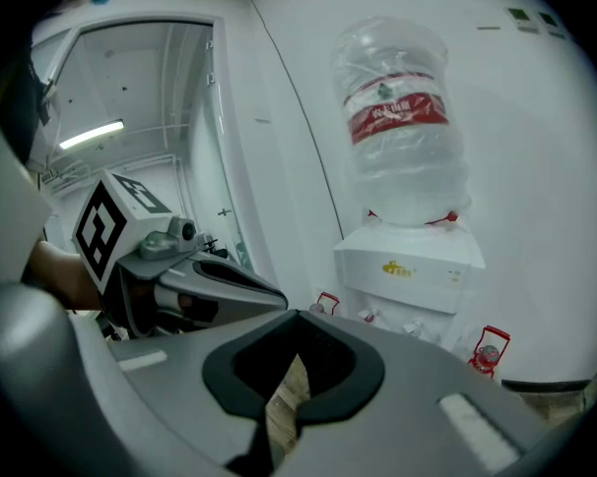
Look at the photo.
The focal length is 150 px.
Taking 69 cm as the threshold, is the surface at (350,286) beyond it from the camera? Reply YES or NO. NO
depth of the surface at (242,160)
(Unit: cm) Approximately 63.3 cm.
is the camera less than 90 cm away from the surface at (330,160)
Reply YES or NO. YES
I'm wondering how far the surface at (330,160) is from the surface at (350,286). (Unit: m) About 0.485 m.
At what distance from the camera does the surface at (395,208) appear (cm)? Estimated at 27.8 cm.
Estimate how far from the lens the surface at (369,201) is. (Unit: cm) Estimated at 32.9 cm.
